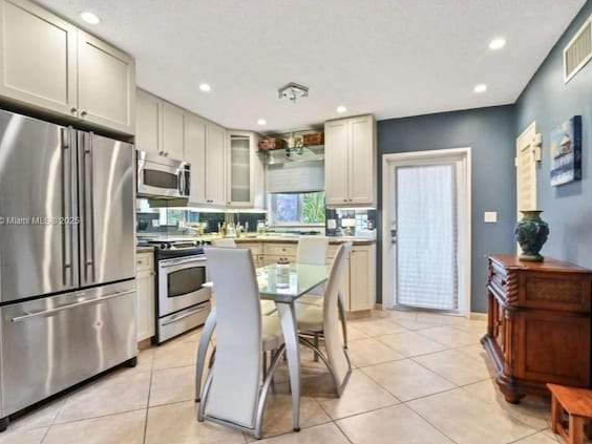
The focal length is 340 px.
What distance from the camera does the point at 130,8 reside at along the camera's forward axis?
206cm

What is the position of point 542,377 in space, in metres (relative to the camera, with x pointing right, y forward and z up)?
(1.46, 2.10, -0.92)

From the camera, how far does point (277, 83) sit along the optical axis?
3.14 meters

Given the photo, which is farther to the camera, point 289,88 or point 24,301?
point 289,88

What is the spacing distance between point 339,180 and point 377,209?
607mm

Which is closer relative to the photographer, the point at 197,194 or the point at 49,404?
the point at 49,404

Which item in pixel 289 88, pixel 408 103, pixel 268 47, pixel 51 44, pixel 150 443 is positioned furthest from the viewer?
pixel 408 103

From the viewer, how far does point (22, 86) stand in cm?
195

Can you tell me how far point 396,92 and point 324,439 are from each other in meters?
3.04

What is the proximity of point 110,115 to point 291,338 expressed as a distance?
2.03 m

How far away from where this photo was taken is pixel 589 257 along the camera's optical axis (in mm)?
2086

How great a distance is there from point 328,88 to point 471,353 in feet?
8.87

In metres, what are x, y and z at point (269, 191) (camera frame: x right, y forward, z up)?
(-0.40, 5.02, 0.45)

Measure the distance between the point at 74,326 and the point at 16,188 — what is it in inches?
37.2

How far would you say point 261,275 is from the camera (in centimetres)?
259

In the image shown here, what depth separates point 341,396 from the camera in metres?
2.27

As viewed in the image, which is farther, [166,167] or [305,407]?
[166,167]

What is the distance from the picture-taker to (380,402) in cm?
220

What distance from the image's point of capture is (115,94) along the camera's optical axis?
99.3 inches

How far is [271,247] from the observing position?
4.40 meters

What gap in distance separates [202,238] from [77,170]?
70.4 inches

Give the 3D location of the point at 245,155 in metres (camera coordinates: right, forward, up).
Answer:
(-0.71, 4.75, 0.92)

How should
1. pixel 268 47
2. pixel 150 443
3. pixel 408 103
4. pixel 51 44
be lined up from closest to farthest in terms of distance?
pixel 150 443 → pixel 51 44 → pixel 268 47 → pixel 408 103
